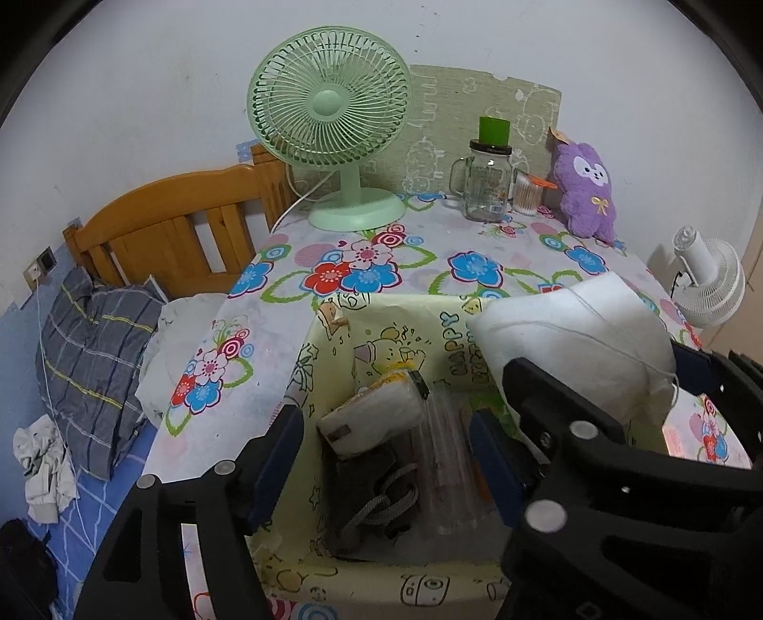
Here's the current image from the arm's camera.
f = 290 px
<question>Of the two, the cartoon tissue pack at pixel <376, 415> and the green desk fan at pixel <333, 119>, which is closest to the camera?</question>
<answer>I'd say the cartoon tissue pack.</answer>
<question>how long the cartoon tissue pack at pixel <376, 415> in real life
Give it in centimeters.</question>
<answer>It measures roughly 5.8 centimeters.</answer>
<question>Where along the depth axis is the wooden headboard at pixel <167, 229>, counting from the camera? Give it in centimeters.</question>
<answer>Close to 57.9 centimeters.</answer>
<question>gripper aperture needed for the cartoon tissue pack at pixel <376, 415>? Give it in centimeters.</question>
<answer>2.8 centimeters, roughly.</answer>
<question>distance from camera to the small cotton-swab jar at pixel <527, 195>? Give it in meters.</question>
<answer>I'd say 0.478 meters.</answer>
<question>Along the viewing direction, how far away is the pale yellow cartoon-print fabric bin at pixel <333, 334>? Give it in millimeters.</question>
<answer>Roughly 169 millimeters from the viewpoint.</answer>
